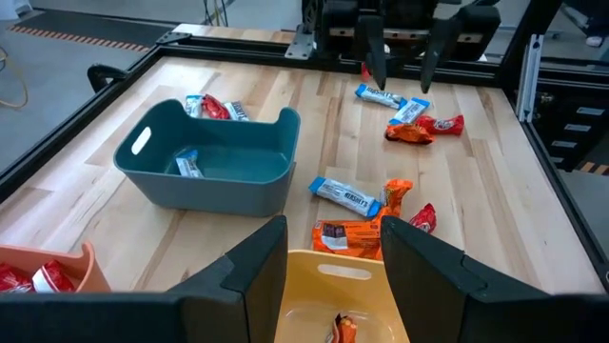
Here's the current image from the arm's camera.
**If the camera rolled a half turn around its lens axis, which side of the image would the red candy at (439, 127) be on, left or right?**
Left.

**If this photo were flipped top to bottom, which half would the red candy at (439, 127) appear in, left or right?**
Right.

